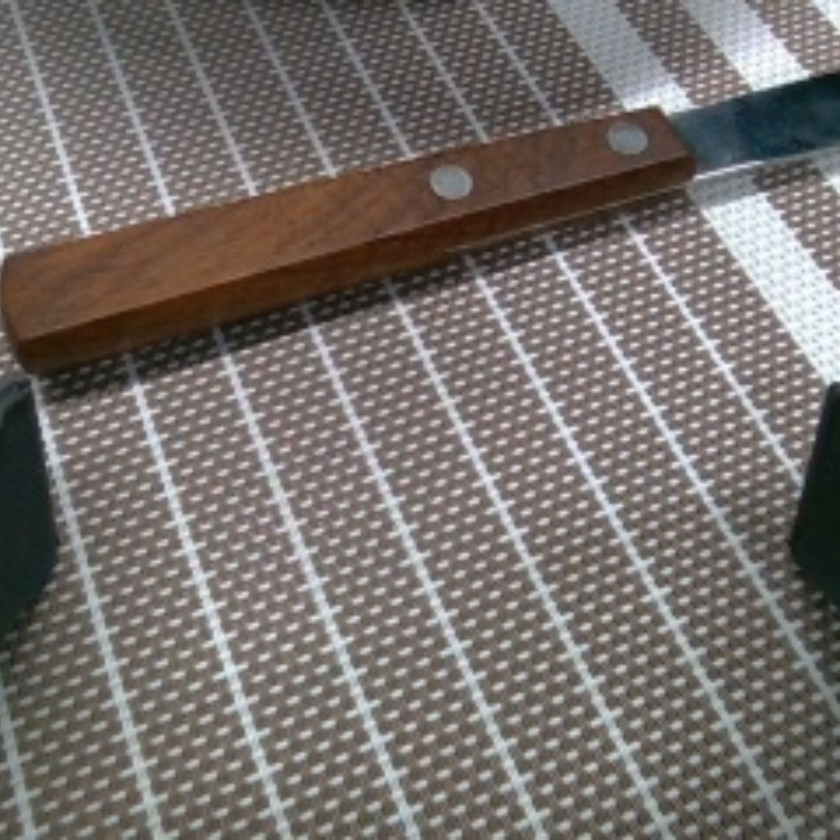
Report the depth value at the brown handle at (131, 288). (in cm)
about 9.2 centimeters

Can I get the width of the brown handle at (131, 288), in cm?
about 1.4 centimeters

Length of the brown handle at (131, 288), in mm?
about 98 millimeters

